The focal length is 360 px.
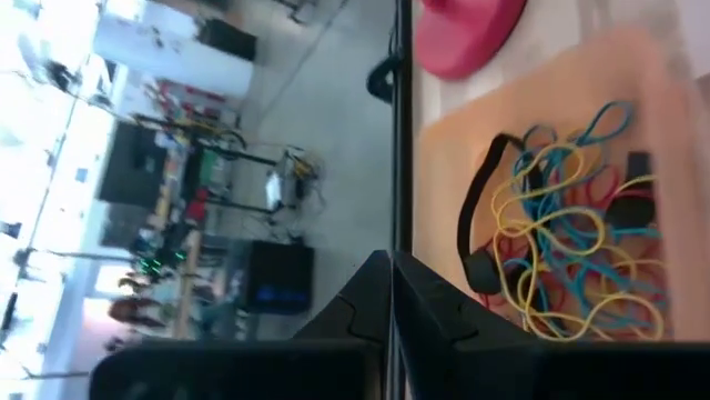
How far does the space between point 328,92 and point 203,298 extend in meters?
1.927

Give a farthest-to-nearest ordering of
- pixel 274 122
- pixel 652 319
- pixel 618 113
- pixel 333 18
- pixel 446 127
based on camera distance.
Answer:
1. pixel 274 122
2. pixel 333 18
3. pixel 446 127
4. pixel 618 113
5. pixel 652 319

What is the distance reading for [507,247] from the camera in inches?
11.52

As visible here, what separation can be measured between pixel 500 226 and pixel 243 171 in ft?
15.883

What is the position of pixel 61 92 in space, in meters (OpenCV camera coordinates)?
(-3.387, -1.261, 4.057)

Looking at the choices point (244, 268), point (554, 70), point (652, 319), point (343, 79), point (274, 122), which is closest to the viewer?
point (652, 319)

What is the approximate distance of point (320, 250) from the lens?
8.884ft

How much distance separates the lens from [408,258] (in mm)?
99

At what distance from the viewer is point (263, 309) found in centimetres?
244.8

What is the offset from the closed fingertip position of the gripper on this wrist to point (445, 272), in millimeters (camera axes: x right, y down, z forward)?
(77, 50, 248)

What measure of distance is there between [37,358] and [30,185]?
171.5 centimetres

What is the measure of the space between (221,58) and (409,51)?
18.641 ft

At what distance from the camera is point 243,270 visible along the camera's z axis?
2470mm

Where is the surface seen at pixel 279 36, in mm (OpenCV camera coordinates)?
(-1110, -2341, 5012)

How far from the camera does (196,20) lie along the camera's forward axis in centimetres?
536.3

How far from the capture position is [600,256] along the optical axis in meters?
0.228

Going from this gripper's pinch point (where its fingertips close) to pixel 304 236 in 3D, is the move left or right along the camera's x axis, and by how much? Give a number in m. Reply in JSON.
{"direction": "left", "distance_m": 0.458}

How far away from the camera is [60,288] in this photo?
11.748 feet

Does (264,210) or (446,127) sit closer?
(446,127)

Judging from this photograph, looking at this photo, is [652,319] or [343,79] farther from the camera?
[343,79]

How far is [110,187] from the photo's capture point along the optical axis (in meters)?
3.248

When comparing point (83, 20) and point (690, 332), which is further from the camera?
point (83, 20)

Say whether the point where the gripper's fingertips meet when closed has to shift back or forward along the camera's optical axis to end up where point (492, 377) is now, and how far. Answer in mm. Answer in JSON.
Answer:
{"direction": "back", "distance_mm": 65}

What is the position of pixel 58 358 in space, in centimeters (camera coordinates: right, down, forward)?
(-286.6, 147.8, 339.8)

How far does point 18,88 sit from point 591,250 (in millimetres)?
5366

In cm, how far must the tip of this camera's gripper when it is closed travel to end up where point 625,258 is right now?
18.8

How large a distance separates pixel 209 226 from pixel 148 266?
1021 millimetres
